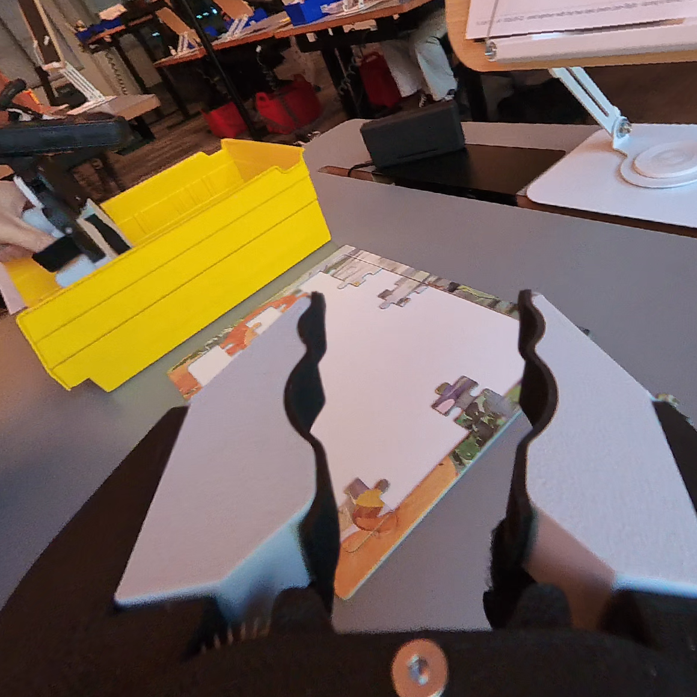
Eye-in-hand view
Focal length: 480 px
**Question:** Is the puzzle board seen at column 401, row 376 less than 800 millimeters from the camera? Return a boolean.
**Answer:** True

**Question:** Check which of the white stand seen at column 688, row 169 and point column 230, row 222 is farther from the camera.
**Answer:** point column 230, row 222

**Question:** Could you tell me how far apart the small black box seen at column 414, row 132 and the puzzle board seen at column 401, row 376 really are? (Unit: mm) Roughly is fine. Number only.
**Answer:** 398

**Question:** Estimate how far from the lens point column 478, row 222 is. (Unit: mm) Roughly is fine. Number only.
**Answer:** 454

